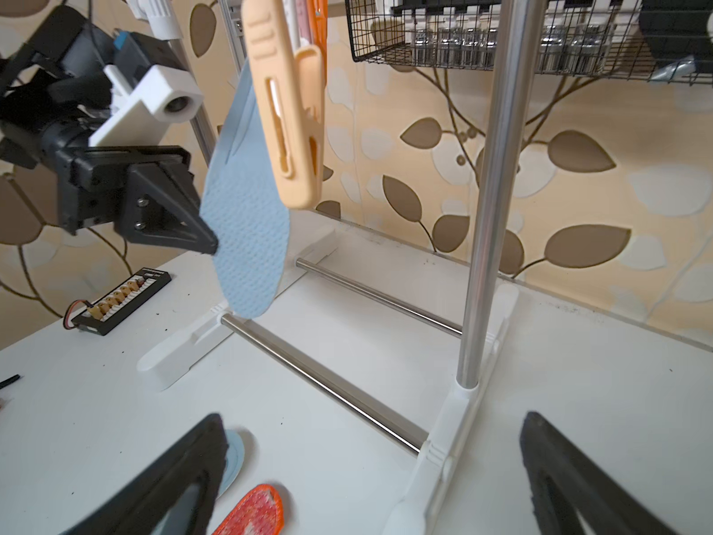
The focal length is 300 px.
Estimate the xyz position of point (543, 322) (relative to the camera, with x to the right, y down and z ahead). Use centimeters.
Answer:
(28.2, 7.6, 44.0)

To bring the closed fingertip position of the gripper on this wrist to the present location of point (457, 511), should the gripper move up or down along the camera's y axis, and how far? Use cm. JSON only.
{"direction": "down", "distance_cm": 16.7}

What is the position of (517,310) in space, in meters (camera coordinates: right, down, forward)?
(0.253, 0.063, 0.461)

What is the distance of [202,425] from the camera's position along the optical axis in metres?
0.090

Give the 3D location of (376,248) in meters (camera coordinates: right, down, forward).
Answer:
(0.044, -0.038, 0.633)

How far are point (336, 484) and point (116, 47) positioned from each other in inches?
15.74

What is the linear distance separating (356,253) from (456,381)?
0.361m

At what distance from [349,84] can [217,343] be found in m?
0.492

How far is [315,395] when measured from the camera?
0.397 meters

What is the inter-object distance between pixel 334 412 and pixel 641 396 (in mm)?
368

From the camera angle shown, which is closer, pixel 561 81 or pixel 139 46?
pixel 139 46

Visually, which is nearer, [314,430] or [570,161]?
[314,430]

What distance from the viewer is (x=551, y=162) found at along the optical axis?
410 millimetres

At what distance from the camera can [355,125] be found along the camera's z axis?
0.607 m

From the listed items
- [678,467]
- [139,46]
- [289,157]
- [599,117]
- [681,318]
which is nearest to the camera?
[289,157]

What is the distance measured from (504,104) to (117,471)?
50.3cm

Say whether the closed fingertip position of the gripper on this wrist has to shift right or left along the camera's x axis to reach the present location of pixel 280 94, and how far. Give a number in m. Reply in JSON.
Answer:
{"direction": "left", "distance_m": 0.042}

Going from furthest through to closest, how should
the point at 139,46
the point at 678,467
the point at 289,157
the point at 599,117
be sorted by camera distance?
1. the point at 599,117
2. the point at 678,467
3. the point at 139,46
4. the point at 289,157

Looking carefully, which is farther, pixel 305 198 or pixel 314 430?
pixel 314 430

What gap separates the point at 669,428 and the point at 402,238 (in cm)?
48.1

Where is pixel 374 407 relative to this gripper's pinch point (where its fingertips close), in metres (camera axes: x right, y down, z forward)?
(0.019, 0.112, 0.278)

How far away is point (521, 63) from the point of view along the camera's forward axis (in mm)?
157

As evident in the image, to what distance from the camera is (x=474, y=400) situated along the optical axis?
324 millimetres

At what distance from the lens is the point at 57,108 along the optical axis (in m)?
0.257

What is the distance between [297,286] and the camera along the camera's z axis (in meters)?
0.571

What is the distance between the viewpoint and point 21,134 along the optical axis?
0.251m

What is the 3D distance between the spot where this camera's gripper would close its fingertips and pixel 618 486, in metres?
0.063
